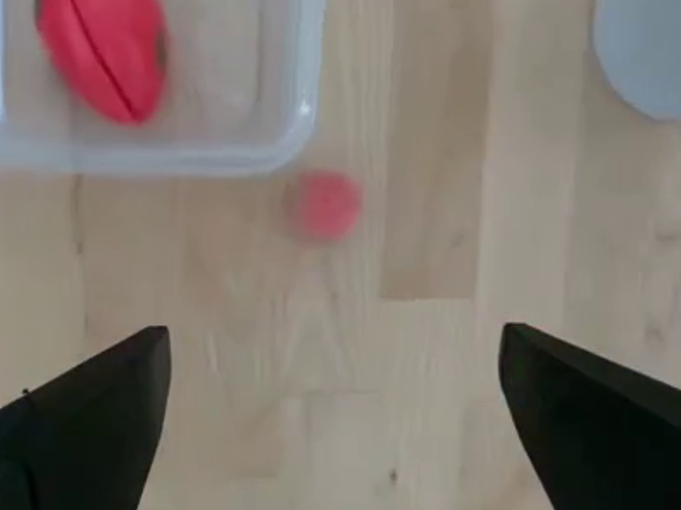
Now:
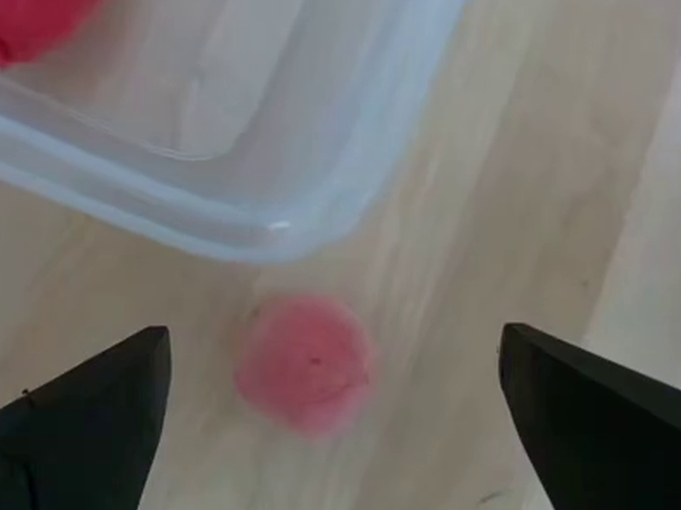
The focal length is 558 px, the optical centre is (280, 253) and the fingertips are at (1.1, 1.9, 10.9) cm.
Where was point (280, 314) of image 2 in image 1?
[300, 188]
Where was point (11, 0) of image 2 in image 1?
[132, 88]
